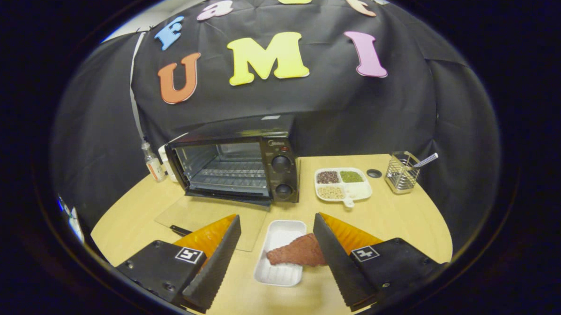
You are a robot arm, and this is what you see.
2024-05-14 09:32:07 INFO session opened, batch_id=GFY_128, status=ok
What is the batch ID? GFY_128
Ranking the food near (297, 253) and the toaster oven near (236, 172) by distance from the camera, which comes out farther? That's the toaster oven.
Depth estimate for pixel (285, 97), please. 582 millimeters or so.
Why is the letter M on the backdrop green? The letter M is actually yellow, not green.
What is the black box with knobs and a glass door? A toaster oven
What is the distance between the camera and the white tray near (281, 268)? It's about 179 millimeters away.
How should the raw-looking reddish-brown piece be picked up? Grip it gently around its middle with both jaws so it isn't squashed or torn.
